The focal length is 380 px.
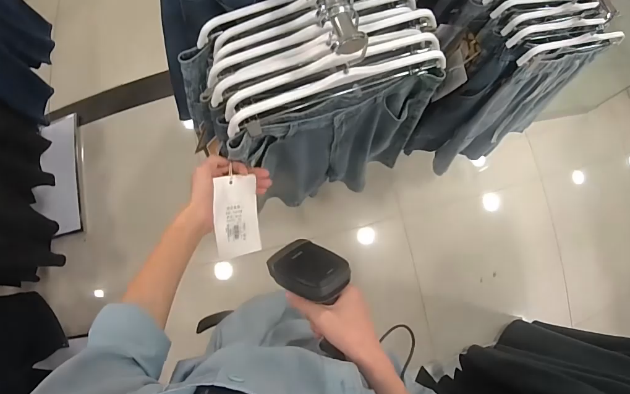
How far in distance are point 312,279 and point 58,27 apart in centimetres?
214.2

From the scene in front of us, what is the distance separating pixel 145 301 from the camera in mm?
432

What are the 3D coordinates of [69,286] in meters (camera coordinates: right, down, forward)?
(-1.100, 0.390, 1.420)

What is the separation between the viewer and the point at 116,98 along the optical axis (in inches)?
70.52

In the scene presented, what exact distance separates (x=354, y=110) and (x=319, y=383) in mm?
437

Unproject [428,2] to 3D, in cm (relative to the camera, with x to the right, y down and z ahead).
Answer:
(24.5, -42.6, 73.0)

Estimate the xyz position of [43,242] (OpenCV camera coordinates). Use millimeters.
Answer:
(-926, 144, 1058)

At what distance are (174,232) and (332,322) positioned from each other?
24.3cm

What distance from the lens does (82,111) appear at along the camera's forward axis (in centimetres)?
165.8

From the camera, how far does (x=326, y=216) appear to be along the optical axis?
1631mm

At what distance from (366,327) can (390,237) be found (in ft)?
4.050

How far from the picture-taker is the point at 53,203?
1.489 metres

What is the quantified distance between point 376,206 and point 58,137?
1560 millimetres

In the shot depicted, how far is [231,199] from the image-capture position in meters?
0.600

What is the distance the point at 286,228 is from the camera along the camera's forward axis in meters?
1.561

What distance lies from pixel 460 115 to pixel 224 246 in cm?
63.1

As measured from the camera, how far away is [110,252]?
1.472 m

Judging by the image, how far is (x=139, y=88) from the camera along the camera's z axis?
1.864m
